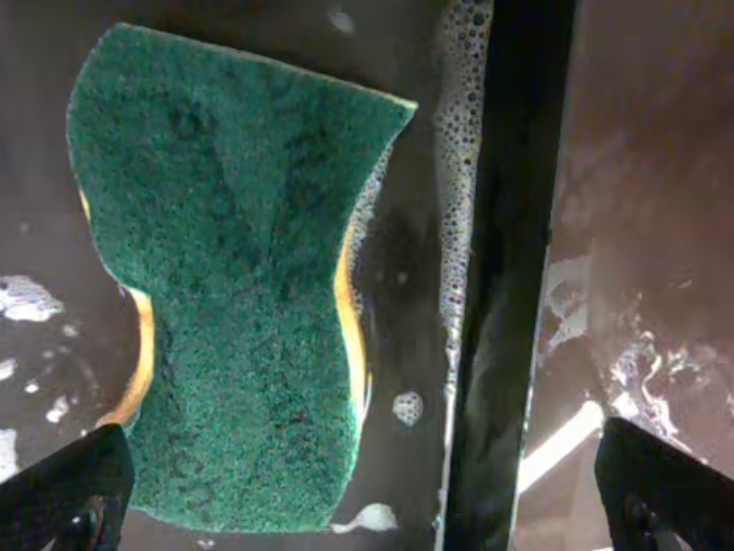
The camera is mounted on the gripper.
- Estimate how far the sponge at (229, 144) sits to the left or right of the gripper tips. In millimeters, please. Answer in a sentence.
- The lateral move that lines the hand up with the sponge at (229, 144) is 30 mm left.
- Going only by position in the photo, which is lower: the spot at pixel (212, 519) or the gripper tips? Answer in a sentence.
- In the photo, the spot at pixel (212, 519) appears lower than the gripper tips.
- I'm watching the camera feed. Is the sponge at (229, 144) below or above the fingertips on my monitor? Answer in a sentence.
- The sponge at (229, 144) appears above the fingertips in the picture.
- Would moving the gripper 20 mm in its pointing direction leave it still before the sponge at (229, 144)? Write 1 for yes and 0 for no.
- 1
